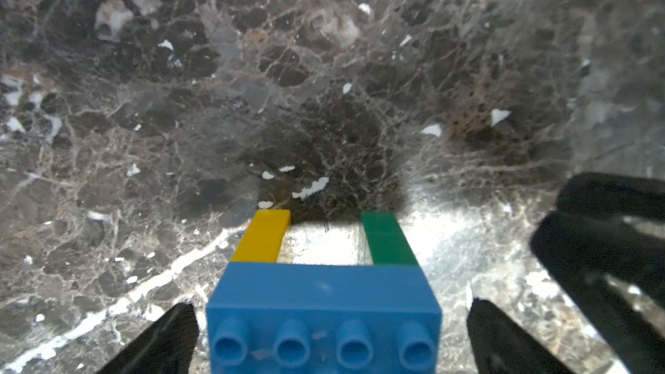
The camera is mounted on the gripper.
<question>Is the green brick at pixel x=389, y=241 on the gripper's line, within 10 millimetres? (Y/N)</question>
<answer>N.</answer>
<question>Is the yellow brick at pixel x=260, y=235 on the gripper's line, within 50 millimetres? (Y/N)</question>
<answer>Y.</answer>
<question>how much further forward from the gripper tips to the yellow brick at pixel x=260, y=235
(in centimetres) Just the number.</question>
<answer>2.1</answer>
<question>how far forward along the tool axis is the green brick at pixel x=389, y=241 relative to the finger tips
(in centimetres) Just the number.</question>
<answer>1.9</answer>
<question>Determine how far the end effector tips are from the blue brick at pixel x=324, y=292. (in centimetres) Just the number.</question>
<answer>2.1</answer>
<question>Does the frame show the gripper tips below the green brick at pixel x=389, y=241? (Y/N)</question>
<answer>Y.</answer>
